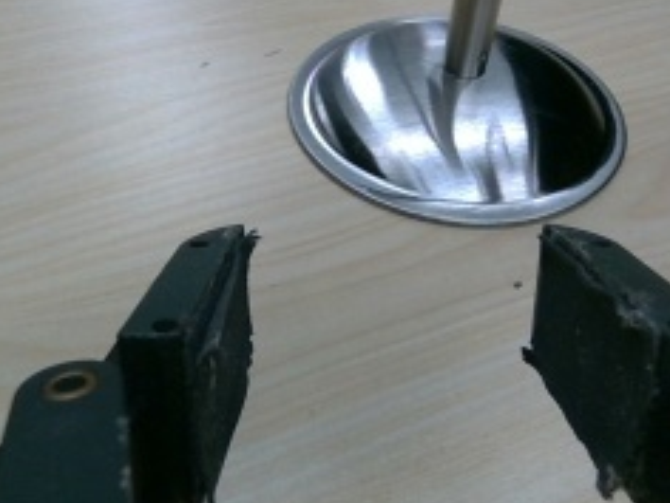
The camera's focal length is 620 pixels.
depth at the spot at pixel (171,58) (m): 0.294
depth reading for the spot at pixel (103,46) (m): 0.299
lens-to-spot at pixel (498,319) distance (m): 0.202
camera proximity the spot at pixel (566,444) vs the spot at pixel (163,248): spot at pixel (566,444)
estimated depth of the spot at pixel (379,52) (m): 0.288
